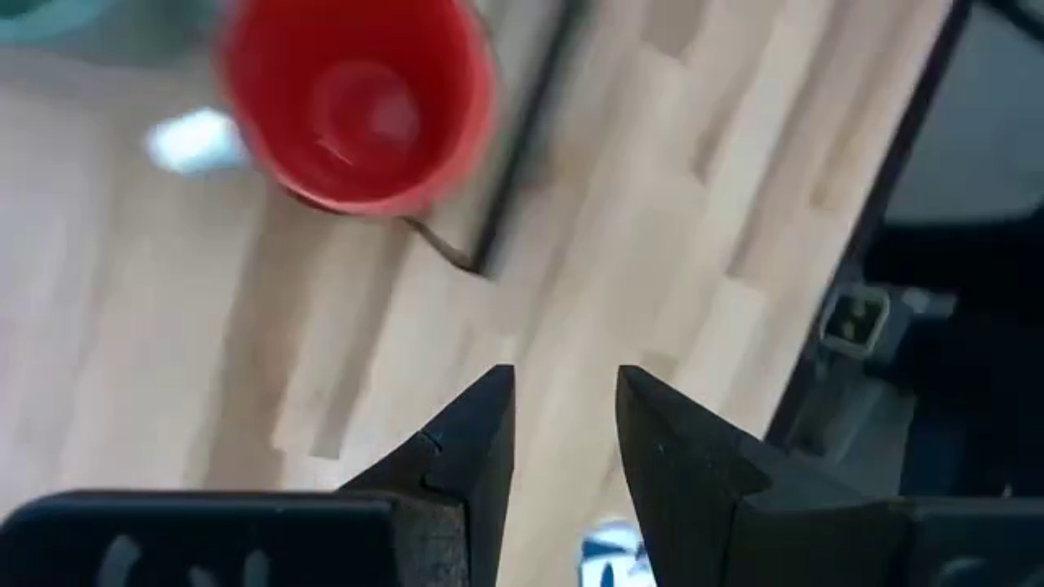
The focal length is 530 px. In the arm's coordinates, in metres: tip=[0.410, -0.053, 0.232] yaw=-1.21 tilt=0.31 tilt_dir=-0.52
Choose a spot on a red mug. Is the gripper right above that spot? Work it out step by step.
Red mug: at (361, 79)
Going straight down, the gripper lands at: (453, 272)
Error right in the picture ≈ -0.050 m
Error up in the picture ≈ 0.109 m
Picture right, in the arm's axes = (cos(yaw), sin(yaw)) = (cos(-1.21), sin(-1.21)) = (0.353, -0.936)
Picture up, in the arm's axes = (-sin(yaw), cos(yaw)) = (0.936, 0.353)
Move = error right × picture right + error up × picture up = -0.050 × (0.353, -0.936) + 0.109 × (0.936, 0.353) = (0.084, 0.085) m
Target = tip + move = (0.410, -0.053) + (0.084, 0.085) = (0.494, 0.032) m
Distance to move = √(0.084² + 0.085²) = 0.120 m
Lined up (within 0.02 m)? 0.120 ≥ 0.02, so no
